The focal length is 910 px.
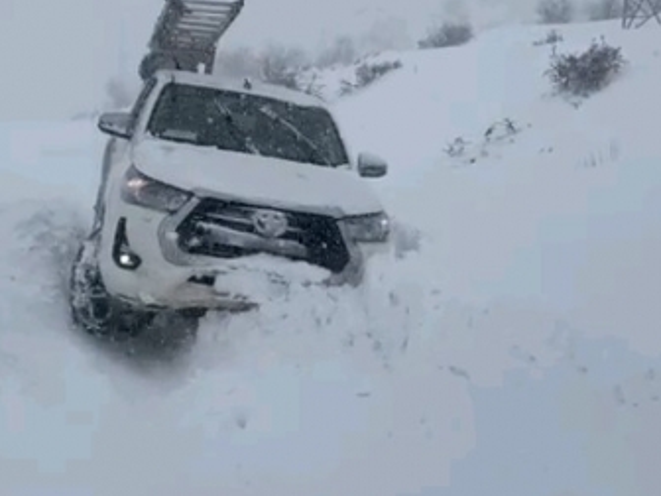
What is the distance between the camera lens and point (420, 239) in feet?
29.2

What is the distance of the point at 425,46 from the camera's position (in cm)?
2430

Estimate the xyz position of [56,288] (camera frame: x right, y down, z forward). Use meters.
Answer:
(-2.16, 0.32, 7.09)

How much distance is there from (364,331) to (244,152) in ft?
5.99

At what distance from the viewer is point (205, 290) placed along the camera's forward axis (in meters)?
5.40

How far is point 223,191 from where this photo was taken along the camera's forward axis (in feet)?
18.2

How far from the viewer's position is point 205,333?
6002 mm

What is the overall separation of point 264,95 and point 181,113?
2.54 feet

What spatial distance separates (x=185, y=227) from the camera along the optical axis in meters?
5.48

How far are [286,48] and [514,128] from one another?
31.3 metres

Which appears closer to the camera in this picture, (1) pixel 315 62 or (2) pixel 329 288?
(2) pixel 329 288

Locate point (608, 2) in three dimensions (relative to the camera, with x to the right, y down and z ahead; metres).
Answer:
(9.00, -7.94, 29.54)

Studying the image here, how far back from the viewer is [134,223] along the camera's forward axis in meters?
5.59

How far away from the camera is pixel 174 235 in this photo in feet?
17.9

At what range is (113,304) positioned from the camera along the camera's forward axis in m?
5.92

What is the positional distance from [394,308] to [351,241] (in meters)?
0.53

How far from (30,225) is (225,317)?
3478 mm

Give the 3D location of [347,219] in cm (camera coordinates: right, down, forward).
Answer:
(10, -19, 589)

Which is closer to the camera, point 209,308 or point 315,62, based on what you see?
point 209,308

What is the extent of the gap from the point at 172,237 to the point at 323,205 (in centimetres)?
99
